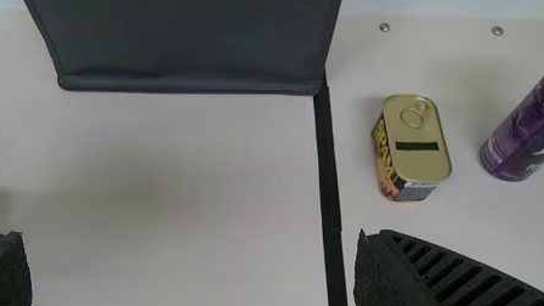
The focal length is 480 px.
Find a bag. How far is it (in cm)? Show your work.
Location: (143, 7)
Opposite edges: (29, 9), (338, 9)
Size in pixels = 338 − 29 = 309 px
Actual size ≈ 29.2 cm
Distance = focal length × actual size / size in pixels = 480 × 29.2 / 309 = 45.4 cm
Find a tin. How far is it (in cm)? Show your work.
Location: (411, 147)
Opposite edges: (403, 95), (418, 200)
Size in pixels = √((418 − 403)² + (200 − 95)²) = 106 px
Actual size ≈ 10.9 cm
Distance = focal length × actual size / size in pixels = 480 × 10.9 / 106 = 49.4 cm
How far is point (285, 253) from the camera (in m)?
0.465
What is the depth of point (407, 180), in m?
0.448
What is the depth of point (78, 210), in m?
0.482
